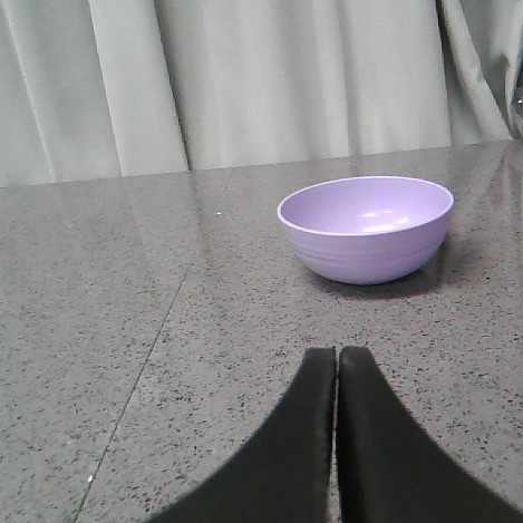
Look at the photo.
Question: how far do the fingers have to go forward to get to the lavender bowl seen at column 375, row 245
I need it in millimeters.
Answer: 240 mm

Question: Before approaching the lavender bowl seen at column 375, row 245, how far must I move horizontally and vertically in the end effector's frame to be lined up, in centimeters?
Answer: 2.7 cm right and 5.7 cm down

